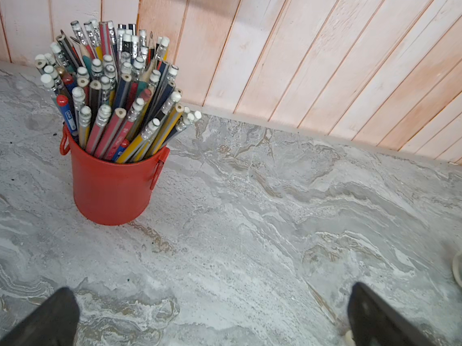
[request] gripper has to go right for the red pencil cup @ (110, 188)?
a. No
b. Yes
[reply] a
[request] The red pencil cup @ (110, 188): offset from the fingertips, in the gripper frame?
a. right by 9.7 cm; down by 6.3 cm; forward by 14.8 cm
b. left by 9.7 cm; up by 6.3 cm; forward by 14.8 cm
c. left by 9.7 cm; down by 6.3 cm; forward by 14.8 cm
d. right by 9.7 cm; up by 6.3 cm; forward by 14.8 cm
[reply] c
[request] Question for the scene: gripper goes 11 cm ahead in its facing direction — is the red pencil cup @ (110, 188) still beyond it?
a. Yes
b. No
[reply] a
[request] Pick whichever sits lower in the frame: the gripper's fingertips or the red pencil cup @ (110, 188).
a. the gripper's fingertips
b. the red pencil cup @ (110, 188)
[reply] a
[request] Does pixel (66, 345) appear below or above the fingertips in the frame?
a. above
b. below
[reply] b
